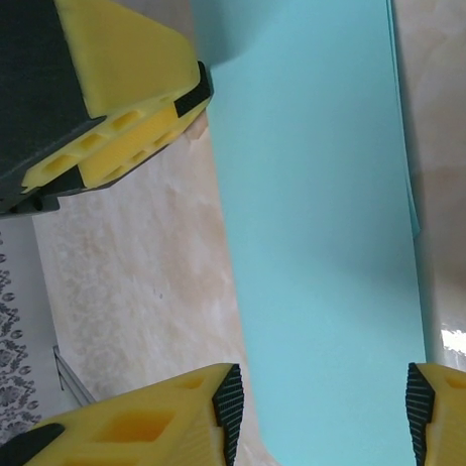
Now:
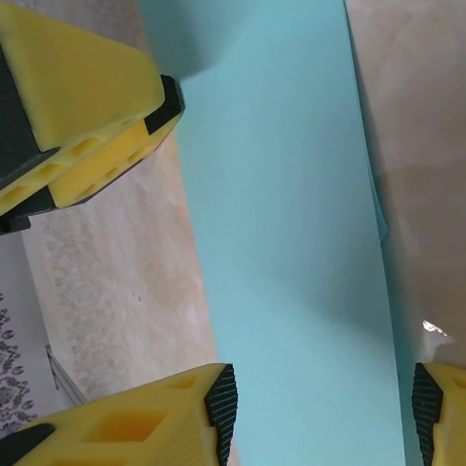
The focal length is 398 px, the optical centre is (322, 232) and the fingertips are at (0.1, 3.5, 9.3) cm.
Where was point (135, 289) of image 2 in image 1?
[157, 287]
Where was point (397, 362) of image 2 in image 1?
[425, 348]
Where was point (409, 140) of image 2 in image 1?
[442, 144]
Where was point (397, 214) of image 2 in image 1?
[430, 212]
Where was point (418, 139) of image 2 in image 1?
[451, 143]
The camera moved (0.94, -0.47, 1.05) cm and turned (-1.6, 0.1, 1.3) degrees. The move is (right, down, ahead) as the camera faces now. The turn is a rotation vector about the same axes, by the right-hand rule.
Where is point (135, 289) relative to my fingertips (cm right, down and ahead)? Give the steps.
In image 1: (157, 287)
Lens distortion: small
Corrected for the turn = (157, 287) rotated by (1.6, -0.1, -1.3) degrees = (158, 279)
Shift in x = 158 − 135 = 23 px
Pixels from centre = 158 − 322 = -164 px
Depth = (focal length × move right − pixels from centre × move ahead) ÷ shift = (398 × 0.94 − (-164) × 1.05) ÷ 23 = (374.12 − (-172.2)) ÷ 23 = 546.32 ÷ 23 = 23.8 cm
Right of the camera = (x − centre x) × depth ÷ focal length = (135 − 322) × 23.8 ÷ 398 = -11.2 cm
Down from the camera = (y − centre y) × depth ÷ focal length = (289 − 232) × 23.8 ÷ 398 = 3.4 cm
Offset = (right, down, depth) − fingertips = (-11.2, 3.4, 23.8) − (0.1, 3.5, 9.3) = (-11.3, -0.1, 14.5) cm
Between the fingers? no
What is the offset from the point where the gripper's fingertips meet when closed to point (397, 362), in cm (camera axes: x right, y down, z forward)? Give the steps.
In image 1: (425, 348)
Lens distortion: small
Corrected for the turn = (425, 348) rotated by (1.6, -0.1, -1.3) degrees = (426, 334)
Shift in x = 426 − 397 = 29 px
Pixels from centre = 426 − 322 = 104 px
Depth = (focal length × move right − pixels from centre × move ahead) ÷ shift = (398 × 0.94 − 104 × 1.05) ÷ 29 = (374.12 − 109.2) ÷ 29 = 264.92 ÷ 29 = 9.1 cm
Right of the camera = (x − centre x) × depth ÷ focal length = (397 − 322) × 9.1 ÷ 398 = 1.7 cm
Down from the camera = (y − centre y) × depth ÷ focal length = (362 − 232) × 9.1 ÷ 398 = 3.0 cm
Offset = (right, down, depth) − fingertips = (1.7, 3.0, 9.1) − (0.1, 3.5, 9.3) = (1.6, -0.5, -0.2) cm
Between the fingers? yes
